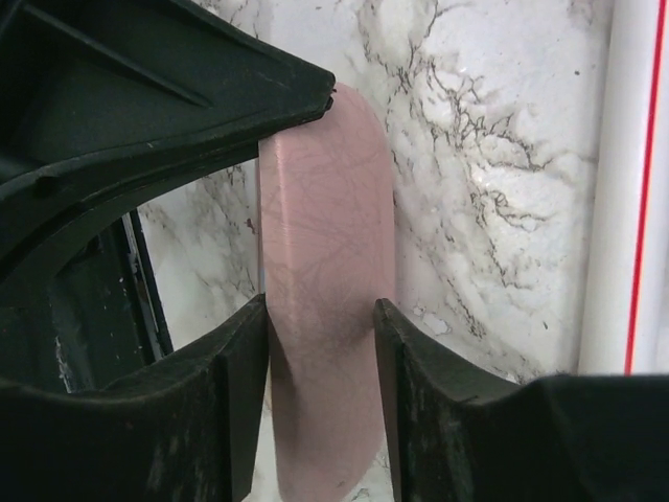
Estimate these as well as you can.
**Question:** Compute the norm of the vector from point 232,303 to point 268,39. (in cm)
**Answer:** 15.6 centimeters

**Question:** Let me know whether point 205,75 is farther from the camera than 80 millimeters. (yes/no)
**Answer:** Yes

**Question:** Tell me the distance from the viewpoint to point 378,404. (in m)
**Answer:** 0.159 meters

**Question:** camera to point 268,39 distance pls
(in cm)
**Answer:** 23.9 centimeters

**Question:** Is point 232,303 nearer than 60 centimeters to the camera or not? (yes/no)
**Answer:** Yes

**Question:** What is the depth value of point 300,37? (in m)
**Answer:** 0.232 meters

